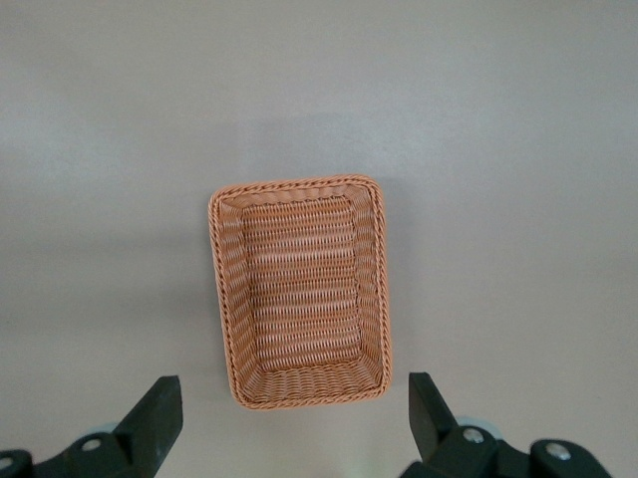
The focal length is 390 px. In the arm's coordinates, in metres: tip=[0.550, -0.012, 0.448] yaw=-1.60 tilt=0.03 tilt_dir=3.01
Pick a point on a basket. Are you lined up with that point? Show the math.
Basket: pixel (297, 244)
Where the gripper would land: (312, 238)
Offset right in the image ≈ -0.023 m
Offset up in the image ≈ -0.009 m
Image right, in the arm's axes = (cos(yaw), sin(yaw)) = (cos(-1.60), sin(-1.60)) = (-0.029, -1.000)
Image up, in the arm's axes = (-sin(yaw), cos(yaw)) = (1.000, -0.029)
Move = offset right × image right + offset up × image up = -0.023 × (-0.029, -1.000) + (-0.009) × (1.000, -0.029) = (-0.008, 0.023) m
New position = tip + move = (0.550, -0.012) + (-0.008, 0.023) = (0.542, 0.011) m
Distance to move = √((-0.008)² + 0.023²) = 0.024 m
Lined up (within 0.02 m)? 0.024 ≥ 0.02, so no
